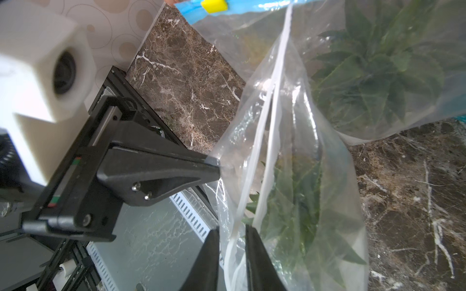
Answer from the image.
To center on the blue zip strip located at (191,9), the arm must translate left.
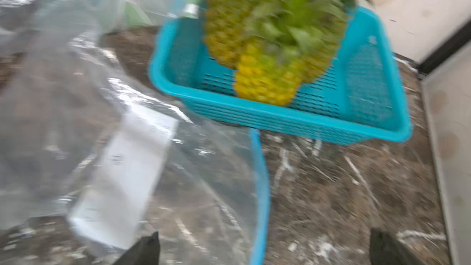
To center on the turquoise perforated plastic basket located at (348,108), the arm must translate right.
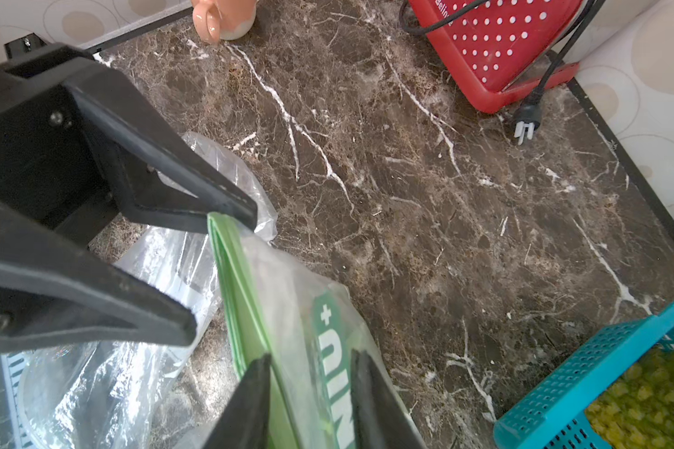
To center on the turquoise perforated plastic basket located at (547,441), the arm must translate right.
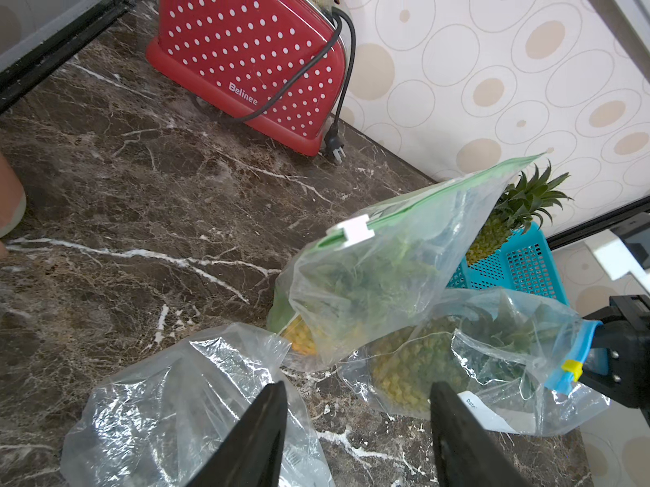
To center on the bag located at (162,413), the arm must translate left.
